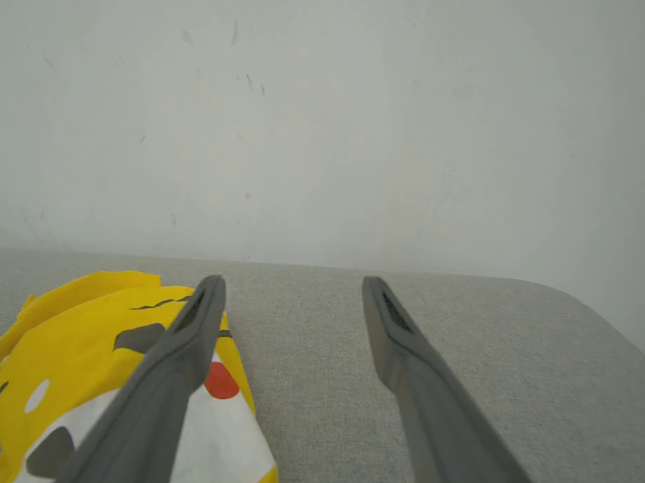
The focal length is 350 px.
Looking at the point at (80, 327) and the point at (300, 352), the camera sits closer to the point at (80, 327).
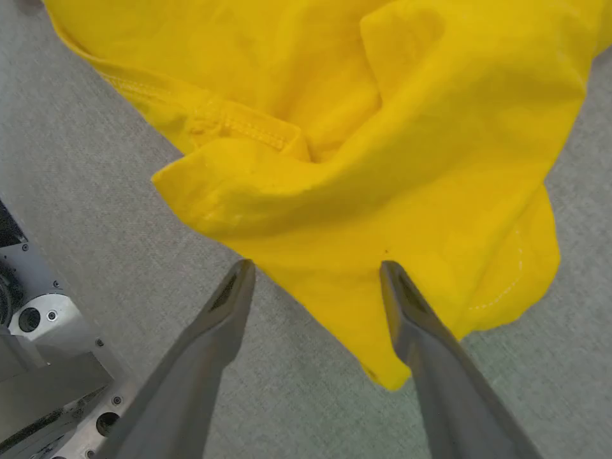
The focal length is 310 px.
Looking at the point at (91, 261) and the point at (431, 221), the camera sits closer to the point at (431, 221).
